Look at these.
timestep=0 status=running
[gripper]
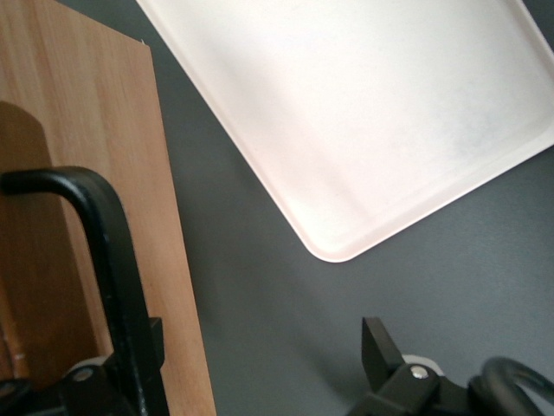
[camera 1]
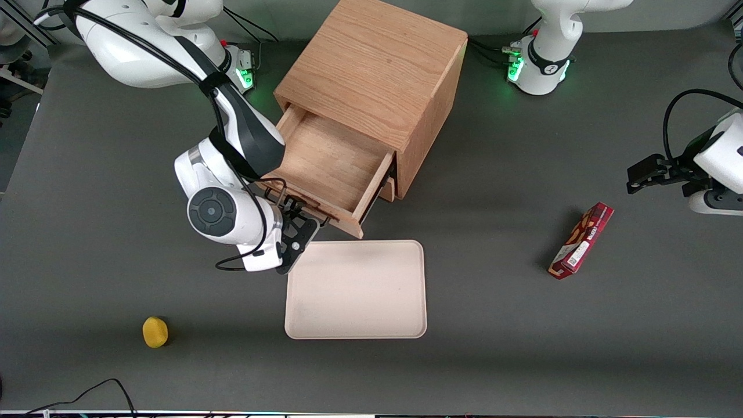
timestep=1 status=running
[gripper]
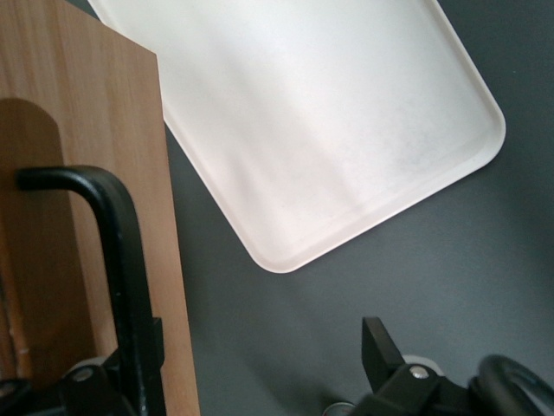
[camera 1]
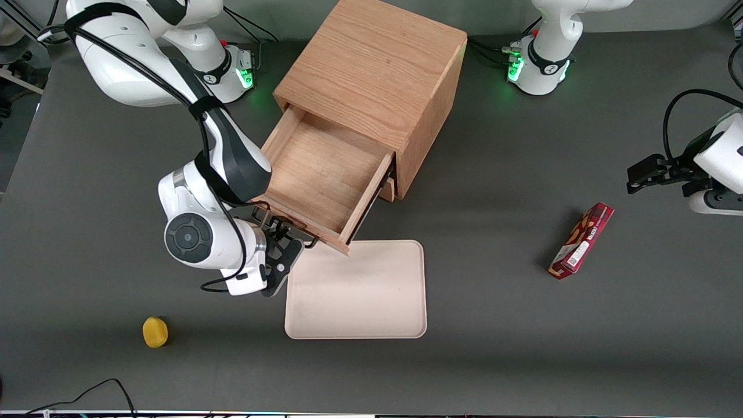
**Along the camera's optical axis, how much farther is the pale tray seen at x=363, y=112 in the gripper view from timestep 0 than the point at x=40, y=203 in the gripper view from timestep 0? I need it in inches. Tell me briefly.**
Around 7.8 inches, I think.

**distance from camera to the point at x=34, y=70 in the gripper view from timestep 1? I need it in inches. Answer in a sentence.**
It's about 4.7 inches away.

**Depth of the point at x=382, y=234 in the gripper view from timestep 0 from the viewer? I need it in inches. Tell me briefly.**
Roughly 13.3 inches.

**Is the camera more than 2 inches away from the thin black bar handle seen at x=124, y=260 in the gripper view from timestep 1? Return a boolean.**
true

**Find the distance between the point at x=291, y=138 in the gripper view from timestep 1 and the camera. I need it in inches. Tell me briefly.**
Somewhere near 13.0 inches.

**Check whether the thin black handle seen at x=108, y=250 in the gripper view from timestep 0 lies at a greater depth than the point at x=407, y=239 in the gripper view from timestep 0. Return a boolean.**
false

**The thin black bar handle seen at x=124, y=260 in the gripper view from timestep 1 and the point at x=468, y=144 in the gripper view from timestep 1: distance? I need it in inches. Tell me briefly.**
roughly 12.0 inches

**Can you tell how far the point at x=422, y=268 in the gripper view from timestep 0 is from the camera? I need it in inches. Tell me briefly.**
Roughly 13.4 inches from the viewpoint.

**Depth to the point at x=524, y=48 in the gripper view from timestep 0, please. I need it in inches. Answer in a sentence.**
The point at x=524, y=48 in the gripper view from timestep 0 sits about 11.0 inches away.

